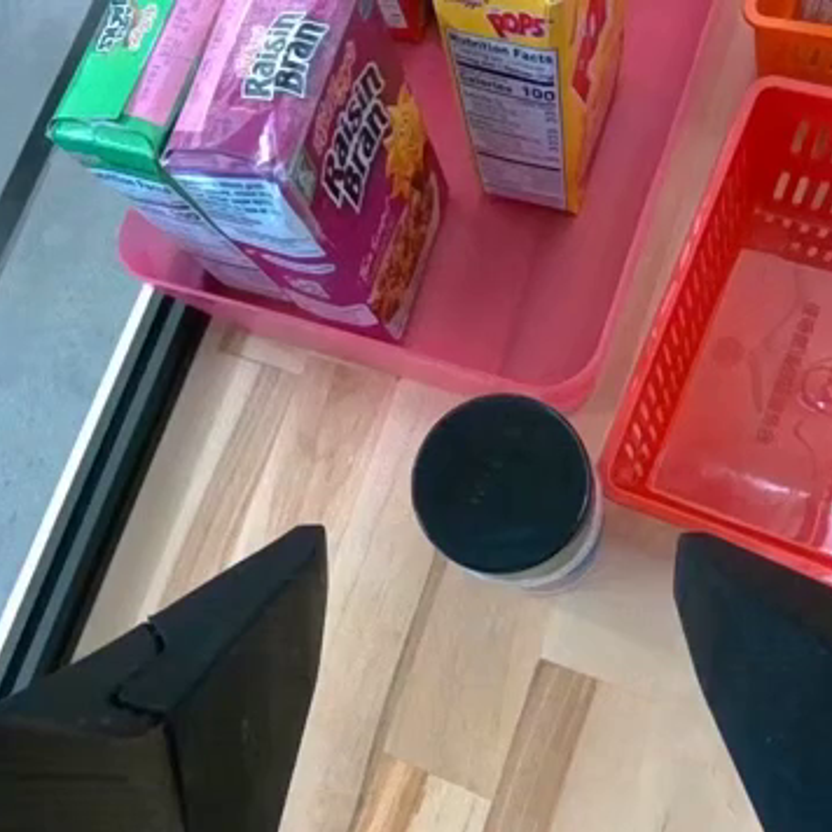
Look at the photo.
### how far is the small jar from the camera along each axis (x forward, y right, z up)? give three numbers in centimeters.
18.2, 1.7, -1.5

